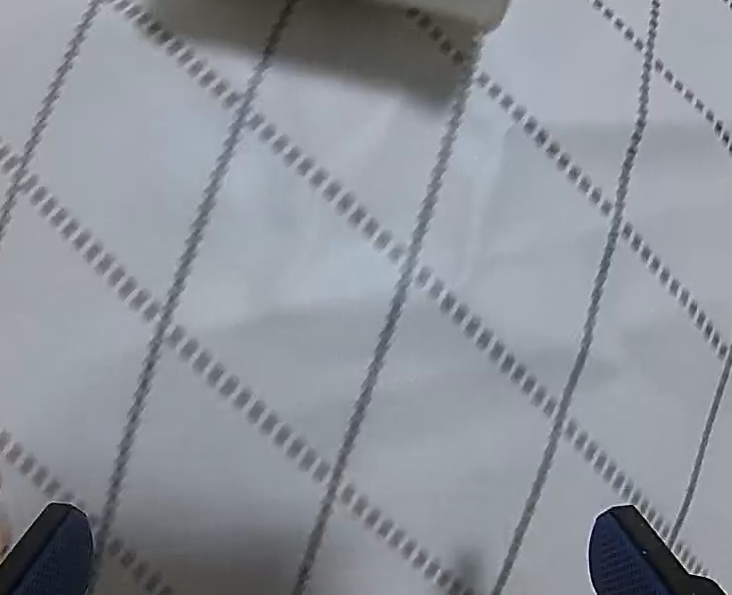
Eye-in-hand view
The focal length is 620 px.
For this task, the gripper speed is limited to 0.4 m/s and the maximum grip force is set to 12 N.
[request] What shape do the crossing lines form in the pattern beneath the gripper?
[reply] Diamond-like parallelograms
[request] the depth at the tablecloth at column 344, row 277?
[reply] Roughly 170 mm
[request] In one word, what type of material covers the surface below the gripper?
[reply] Fabric
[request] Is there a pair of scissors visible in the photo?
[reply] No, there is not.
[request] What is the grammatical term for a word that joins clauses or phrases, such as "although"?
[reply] Such a word is called a conjunction.
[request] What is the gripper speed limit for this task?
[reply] 0.4 m/s
